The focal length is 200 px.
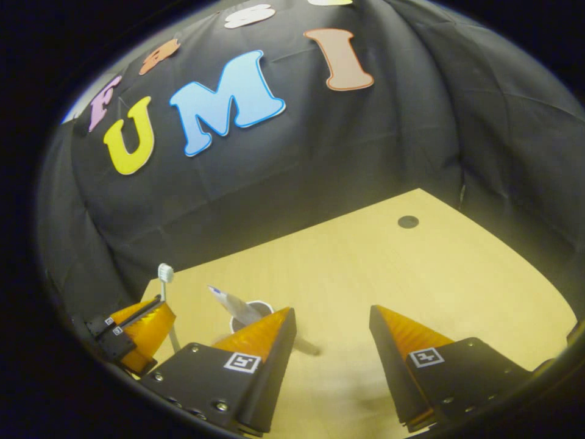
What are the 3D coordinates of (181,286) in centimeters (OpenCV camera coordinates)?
(-39.5, 25.1, 55.9)

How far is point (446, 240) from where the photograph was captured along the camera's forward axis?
0.337m

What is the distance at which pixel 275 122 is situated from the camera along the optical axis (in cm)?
48.6

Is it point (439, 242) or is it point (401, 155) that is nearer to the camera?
point (439, 242)

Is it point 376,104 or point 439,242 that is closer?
point 439,242

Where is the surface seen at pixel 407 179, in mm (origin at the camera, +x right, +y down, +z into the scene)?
(402, -167, 596)

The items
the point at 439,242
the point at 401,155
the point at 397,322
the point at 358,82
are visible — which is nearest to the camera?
the point at 397,322

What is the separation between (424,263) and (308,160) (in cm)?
43.5

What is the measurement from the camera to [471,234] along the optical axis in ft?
1.008

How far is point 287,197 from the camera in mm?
597

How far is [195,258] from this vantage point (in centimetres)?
69.6

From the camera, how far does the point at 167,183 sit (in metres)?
0.559

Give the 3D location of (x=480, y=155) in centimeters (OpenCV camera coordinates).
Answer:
(58.0, -24.6, 37.1)

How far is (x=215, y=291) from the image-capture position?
0.231 meters

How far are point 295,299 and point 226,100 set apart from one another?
0.614 metres

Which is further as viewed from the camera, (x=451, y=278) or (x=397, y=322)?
(x=451, y=278)

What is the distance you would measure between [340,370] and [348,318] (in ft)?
0.365

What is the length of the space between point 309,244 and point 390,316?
42.5 cm

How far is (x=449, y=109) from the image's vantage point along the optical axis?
394 mm

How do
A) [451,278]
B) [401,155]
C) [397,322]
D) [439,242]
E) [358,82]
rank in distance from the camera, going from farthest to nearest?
[401,155] → [358,82] → [439,242] → [451,278] → [397,322]

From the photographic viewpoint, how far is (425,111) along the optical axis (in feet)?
1.459

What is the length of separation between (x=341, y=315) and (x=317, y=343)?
2.91 inches

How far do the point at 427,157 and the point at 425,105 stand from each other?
0.717 feet
